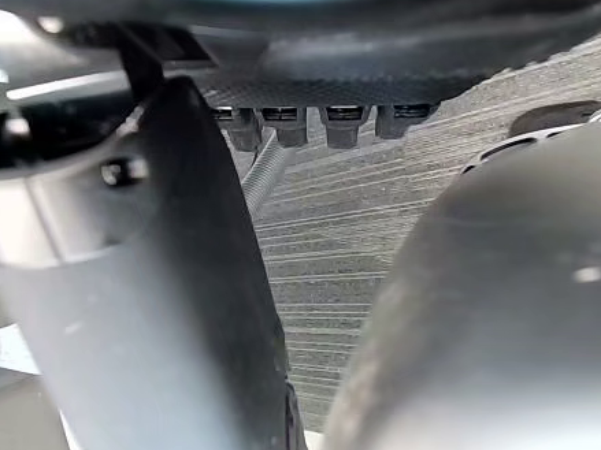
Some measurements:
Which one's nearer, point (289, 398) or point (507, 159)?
point (289, 398)
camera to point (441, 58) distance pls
2.3 inches
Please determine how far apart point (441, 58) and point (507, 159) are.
3.6 inches
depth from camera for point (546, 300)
2.9 inches
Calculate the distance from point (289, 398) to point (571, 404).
1.9 inches
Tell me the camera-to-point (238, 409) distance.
2.5 inches
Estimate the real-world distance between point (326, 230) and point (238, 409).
28.0 inches
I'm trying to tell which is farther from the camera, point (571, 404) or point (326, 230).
point (326, 230)
